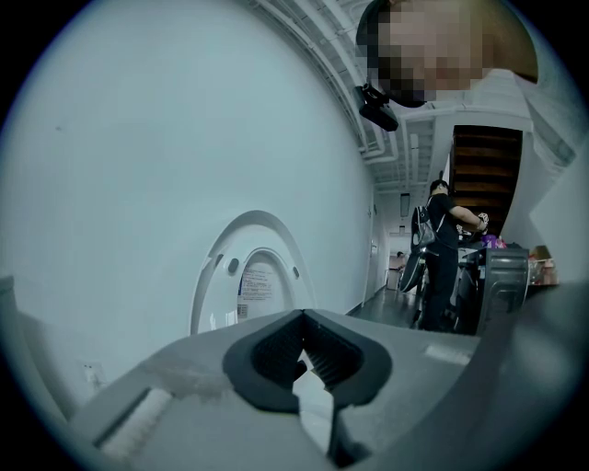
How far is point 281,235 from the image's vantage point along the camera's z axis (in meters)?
0.514

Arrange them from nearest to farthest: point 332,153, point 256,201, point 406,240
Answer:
point 256,201 < point 332,153 < point 406,240

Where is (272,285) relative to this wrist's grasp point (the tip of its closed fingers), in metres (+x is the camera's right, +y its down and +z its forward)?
(-0.089, 0.108, 0.337)

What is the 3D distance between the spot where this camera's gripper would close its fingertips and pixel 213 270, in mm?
247

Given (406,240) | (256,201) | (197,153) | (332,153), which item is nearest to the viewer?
(197,153)

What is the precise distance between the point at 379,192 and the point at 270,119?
2983 millimetres

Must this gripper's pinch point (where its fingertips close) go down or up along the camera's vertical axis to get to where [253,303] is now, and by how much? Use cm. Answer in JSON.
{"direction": "down", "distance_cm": 14.0}

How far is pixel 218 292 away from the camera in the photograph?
255 mm

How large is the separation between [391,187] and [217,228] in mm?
3236

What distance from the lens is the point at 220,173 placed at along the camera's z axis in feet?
1.210

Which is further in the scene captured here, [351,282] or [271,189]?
[351,282]

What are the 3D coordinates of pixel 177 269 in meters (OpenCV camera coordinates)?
(-0.299, 0.081, 0.278)

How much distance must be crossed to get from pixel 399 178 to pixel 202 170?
3120mm

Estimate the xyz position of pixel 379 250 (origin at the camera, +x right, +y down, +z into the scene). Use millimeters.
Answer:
(1945, 313, 2997)

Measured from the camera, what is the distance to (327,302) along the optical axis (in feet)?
3.104

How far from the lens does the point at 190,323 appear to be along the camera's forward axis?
184 millimetres

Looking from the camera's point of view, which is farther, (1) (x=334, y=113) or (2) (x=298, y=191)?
(1) (x=334, y=113)

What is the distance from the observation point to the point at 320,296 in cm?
86.1

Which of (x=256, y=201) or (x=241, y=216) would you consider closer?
(x=241, y=216)

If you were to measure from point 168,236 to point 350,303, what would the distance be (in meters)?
1.626

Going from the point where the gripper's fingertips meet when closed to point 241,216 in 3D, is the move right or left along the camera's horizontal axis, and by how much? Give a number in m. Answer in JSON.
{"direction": "left", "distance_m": 0.163}

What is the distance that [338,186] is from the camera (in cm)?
106.4

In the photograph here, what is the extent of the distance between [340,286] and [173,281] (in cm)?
115.7

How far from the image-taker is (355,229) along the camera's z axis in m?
1.436

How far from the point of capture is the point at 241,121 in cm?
40.8

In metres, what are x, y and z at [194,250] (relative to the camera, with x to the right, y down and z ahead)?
(-0.270, 0.035, 0.317)

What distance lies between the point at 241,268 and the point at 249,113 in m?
0.585
